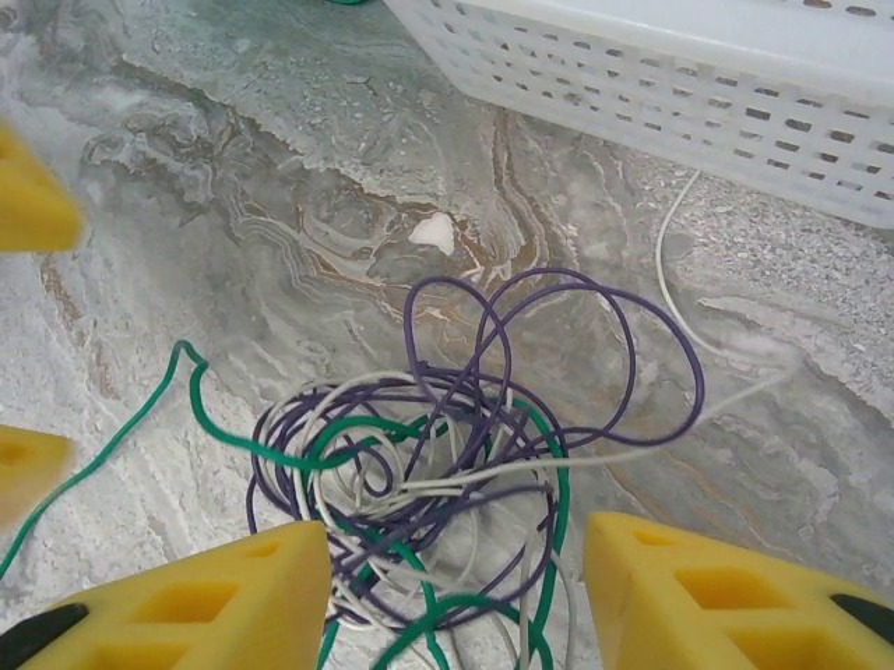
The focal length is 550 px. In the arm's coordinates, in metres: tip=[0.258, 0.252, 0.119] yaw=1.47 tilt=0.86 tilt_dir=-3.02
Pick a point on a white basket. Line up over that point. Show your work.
White basket: pixel (764, 94)
Where the gripper would land: (527, 550)
Offset right in the image ≈ 0.078 m
Offset up in the image ≈ 0.107 m
Image right, in the arm's axes = (cos(yaw), sin(yaw)) = (cos(1.47), sin(1.47)) = (0.101, 0.995)
Image up, in the arm's axes = (-sin(yaw), cos(yaw)) = (-0.995, 0.101)
Move = offset right · image right + offset up · image up = 0.078 · (0.101, 0.995) + 0.107 · (-0.995, 0.101) = (-0.099, 0.088) m
Goal = tip + move = (0.258, 0.252) + (-0.099, 0.088) = (0.159, 0.340) m
Length of the move = √((-0.099)² + 0.088²) = 0.132 m
Lined up already (within 0.02 m)? 0.132 ≥ 0.02, so no
